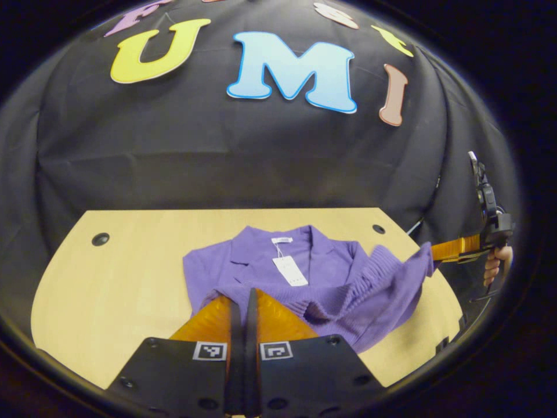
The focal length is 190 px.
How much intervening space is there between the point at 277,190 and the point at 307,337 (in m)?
0.547

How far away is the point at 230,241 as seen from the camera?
423 mm

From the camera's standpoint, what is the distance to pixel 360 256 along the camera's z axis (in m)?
0.431

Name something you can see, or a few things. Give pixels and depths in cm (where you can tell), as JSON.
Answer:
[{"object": "ribbed sleeve", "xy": [394, 273]}, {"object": "purple cardigan", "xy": [301, 278], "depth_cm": 37.7}]

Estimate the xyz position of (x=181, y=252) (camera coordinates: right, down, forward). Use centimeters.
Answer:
(-21.7, 11.6, 36.7)

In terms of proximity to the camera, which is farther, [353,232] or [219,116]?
[353,232]

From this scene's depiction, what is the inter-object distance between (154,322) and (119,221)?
14.95 inches

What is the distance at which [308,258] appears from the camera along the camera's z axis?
44.0 centimetres

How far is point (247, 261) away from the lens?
38.0 cm

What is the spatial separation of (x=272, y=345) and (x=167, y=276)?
33.5 centimetres

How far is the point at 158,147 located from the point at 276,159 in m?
0.360

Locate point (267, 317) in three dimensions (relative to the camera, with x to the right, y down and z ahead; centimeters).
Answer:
(-0.4, 7.7, 9.7)

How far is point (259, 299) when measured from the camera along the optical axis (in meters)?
0.121

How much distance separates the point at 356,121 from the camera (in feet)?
1.726

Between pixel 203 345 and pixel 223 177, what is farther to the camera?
pixel 223 177

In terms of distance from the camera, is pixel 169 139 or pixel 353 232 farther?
pixel 353 232

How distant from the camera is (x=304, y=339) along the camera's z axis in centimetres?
6.6

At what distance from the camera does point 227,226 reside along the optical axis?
49.0 cm
